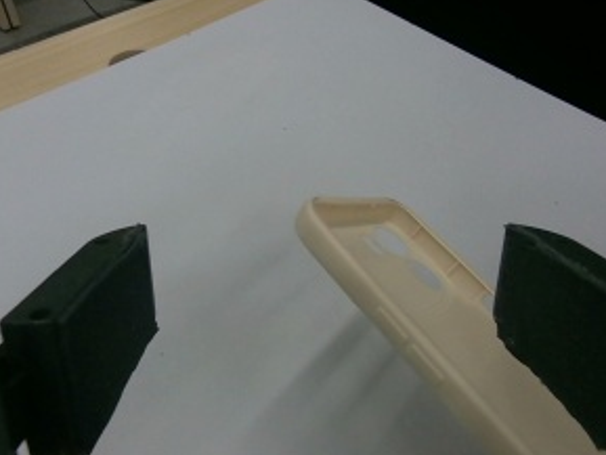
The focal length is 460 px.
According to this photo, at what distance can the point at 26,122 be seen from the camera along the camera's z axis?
0.32 m

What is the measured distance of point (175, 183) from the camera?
0.995 ft

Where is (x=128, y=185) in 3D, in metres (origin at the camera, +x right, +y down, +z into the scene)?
(-0.115, -0.028, 0.296)

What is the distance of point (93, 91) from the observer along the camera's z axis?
347 millimetres

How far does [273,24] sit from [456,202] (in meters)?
0.25

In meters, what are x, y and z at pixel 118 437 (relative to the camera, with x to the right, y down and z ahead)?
(-0.085, 0.096, 0.207)

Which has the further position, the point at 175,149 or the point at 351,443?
the point at 175,149

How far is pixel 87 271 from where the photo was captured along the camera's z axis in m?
0.07

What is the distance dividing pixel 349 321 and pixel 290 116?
178mm

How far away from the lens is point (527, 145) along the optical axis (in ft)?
1.24

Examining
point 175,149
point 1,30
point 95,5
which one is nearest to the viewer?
point 175,149

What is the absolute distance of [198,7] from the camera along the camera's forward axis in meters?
0.48

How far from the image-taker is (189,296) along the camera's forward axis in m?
0.26

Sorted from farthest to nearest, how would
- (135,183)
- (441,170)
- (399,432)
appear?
1. (441,170)
2. (135,183)
3. (399,432)

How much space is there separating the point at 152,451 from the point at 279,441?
59 millimetres

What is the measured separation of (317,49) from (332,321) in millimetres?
275

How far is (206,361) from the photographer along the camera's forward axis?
0.768 ft

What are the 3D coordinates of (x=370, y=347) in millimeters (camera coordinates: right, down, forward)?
(37, 66, 253)

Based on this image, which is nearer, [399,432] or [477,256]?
[399,432]

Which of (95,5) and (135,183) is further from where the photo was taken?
(95,5)

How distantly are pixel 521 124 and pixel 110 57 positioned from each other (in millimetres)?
371

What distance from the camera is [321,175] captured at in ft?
1.07

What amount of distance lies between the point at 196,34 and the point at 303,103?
0.13m
